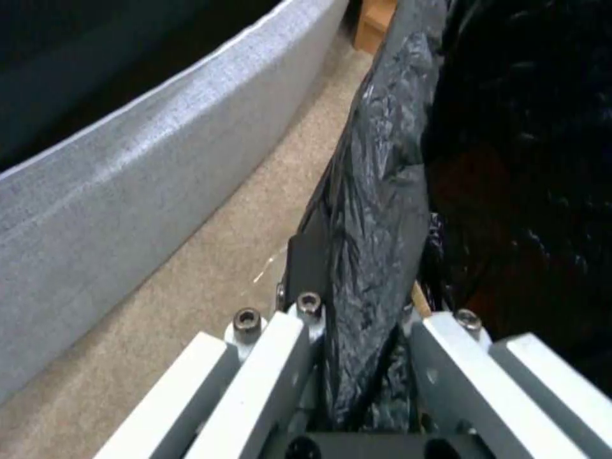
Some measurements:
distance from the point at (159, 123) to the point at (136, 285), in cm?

Approximately 18.5 centimeters.

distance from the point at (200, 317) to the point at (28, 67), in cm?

Approximately 26.9 centimeters.

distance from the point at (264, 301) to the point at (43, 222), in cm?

Approximately 25.5 centimeters.

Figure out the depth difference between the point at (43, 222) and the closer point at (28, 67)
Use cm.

Approximately 3.8 centimeters.

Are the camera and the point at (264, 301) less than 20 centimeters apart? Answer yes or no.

No.

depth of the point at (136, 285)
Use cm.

Approximately 41.5 centimeters.

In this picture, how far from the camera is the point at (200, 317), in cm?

Approximately 41.6 centimeters.

